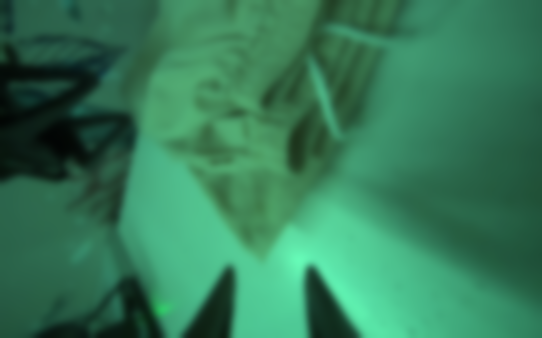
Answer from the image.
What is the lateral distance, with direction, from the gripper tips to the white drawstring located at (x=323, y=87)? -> right 3.6 cm
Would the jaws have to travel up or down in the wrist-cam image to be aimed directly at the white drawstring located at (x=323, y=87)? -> up
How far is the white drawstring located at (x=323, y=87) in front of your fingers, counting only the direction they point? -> 6.8 cm
